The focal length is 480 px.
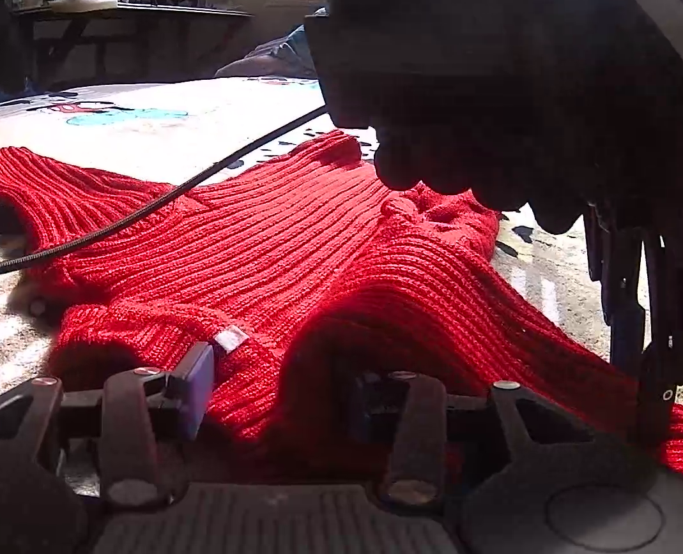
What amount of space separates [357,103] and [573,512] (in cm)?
14.6

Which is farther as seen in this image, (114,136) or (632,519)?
(114,136)

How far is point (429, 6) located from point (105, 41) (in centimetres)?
215.2

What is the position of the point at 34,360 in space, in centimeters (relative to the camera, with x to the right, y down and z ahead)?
(-12.8, 3.8, 16.8)

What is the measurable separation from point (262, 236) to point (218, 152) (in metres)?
0.24

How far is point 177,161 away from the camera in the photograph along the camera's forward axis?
430 mm

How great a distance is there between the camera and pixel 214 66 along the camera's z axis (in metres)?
1.91

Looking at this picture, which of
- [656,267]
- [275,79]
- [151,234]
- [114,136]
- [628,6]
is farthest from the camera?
[275,79]

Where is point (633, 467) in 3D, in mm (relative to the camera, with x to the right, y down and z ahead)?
(47, 30, 61)

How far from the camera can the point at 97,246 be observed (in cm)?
21.9

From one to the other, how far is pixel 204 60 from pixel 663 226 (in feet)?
7.16

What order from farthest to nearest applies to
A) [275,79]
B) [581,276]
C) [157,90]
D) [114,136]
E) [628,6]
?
[275,79] → [157,90] → [114,136] → [581,276] → [628,6]

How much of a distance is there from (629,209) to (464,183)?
6.3 cm

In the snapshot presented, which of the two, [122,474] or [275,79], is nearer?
[122,474]

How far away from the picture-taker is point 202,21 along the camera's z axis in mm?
1837

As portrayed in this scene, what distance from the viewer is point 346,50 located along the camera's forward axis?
0.510ft

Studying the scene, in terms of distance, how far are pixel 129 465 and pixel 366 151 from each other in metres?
0.54

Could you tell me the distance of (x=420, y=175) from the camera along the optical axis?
0.17m

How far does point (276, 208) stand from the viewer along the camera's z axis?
31.3cm

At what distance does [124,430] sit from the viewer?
69mm

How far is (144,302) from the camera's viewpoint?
7.76 inches

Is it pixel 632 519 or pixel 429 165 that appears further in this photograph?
pixel 429 165

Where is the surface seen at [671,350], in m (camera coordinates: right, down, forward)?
(0.120, 0.028, 0.140)
